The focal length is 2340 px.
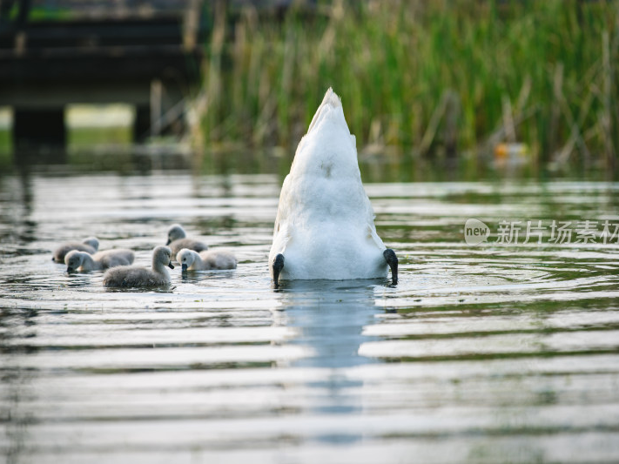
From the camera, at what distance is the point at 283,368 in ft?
27.6

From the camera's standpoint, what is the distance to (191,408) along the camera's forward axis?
24.2ft

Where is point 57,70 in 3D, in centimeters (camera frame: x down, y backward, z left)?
(-360, -5237, 564)

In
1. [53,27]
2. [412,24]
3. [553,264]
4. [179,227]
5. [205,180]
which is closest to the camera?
[553,264]

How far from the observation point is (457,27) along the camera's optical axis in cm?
3506

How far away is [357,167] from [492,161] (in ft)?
71.9

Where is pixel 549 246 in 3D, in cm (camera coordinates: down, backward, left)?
(10, -1584, -162)

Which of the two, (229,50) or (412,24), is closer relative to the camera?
(412,24)

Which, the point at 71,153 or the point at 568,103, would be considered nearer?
the point at 568,103

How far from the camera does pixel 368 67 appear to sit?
35.7 meters

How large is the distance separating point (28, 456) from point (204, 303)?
16.7 feet

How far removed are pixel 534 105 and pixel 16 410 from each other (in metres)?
24.2

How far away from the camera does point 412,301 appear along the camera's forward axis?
1147cm

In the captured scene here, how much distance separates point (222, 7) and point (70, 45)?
1139cm

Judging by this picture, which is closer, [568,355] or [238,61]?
[568,355]

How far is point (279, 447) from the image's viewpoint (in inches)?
258

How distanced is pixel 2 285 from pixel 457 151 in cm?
2340

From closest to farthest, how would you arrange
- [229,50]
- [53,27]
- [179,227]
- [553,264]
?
[553,264]
[179,227]
[229,50]
[53,27]

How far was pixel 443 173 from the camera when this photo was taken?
2966 cm

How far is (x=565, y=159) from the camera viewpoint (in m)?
31.4

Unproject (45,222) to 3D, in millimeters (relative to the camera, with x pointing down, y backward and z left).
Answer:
(-84, -20671, 2326)

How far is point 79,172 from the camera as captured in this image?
1362 inches

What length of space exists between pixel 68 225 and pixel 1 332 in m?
10.0
